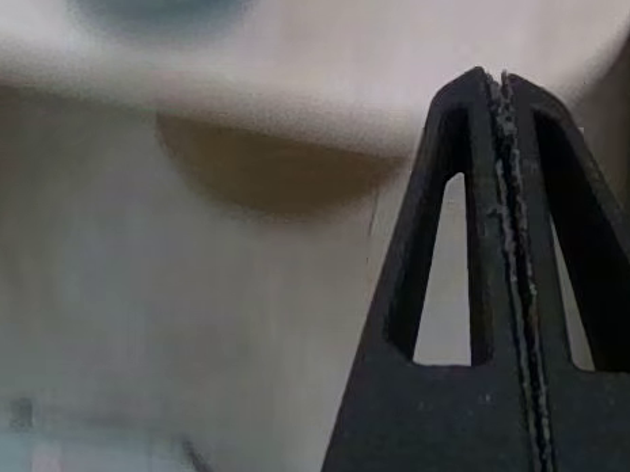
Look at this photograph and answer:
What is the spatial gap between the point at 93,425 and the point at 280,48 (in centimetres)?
77.8

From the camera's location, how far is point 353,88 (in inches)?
18.18

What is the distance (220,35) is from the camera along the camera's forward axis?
1.567ft

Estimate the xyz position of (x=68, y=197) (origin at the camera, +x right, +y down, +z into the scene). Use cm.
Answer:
(-33.3, -5.6, 123.1)

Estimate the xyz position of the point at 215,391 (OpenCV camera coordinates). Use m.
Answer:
(-0.122, 0.189, 1.132)

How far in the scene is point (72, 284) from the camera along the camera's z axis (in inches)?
46.94

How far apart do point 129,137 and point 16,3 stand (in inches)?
30.44

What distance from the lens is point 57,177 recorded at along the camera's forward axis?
124.4 centimetres

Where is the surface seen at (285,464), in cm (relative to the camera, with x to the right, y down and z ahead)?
(-3.3, 27.1, 109.5)

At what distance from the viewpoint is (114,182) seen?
1.236 m

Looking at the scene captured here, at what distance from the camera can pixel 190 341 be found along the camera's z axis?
1.155m

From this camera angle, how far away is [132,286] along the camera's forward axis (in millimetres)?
1184

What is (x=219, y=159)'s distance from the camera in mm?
1242

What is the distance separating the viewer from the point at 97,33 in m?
0.481
